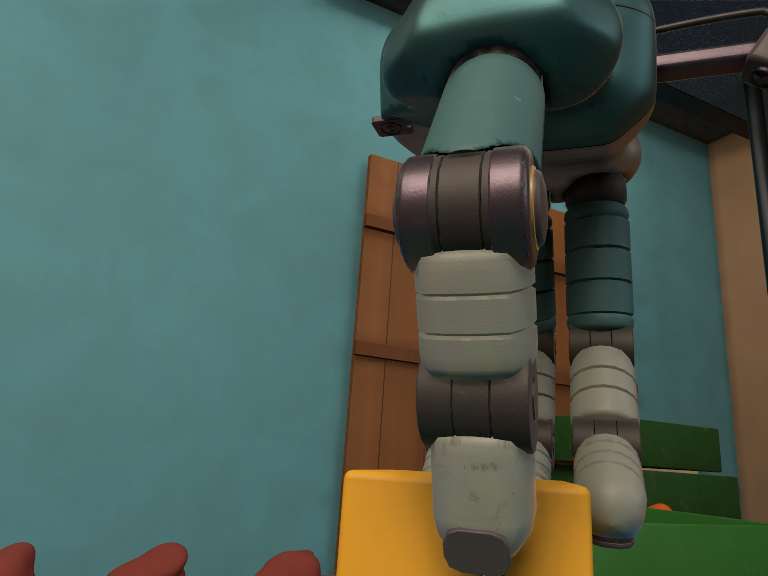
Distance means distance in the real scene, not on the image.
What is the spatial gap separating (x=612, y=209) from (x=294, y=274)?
6.138ft

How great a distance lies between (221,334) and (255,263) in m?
0.276

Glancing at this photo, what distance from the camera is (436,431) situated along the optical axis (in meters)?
0.166

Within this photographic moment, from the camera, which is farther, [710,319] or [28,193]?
[710,319]

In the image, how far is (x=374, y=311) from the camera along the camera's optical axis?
2.136m

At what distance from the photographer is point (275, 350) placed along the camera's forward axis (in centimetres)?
201.2

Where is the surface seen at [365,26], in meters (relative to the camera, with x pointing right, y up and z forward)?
(-0.078, 1.109, 2.493)

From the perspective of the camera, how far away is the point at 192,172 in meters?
2.018

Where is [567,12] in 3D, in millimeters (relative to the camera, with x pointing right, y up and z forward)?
(62, 94, 200)

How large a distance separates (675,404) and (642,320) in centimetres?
43.1

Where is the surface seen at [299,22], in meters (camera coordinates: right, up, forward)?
(-0.337, 1.060, 2.348)

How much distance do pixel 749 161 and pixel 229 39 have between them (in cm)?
274.8

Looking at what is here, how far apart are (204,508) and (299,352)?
57.4 centimetres

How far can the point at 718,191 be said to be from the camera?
331.4 centimetres

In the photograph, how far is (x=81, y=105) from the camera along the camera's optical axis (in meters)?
1.902

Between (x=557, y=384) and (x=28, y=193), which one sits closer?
(x=28, y=193)

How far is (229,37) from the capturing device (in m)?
2.194

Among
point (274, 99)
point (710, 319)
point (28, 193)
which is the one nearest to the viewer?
point (28, 193)

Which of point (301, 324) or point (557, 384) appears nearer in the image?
point (301, 324)

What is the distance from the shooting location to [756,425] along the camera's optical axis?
2893 mm

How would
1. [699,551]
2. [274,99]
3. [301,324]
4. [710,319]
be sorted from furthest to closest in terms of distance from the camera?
[710,319] → [274,99] → [301,324] → [699,551]

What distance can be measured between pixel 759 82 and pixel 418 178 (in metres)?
0.181

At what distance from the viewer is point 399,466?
6.718 ft
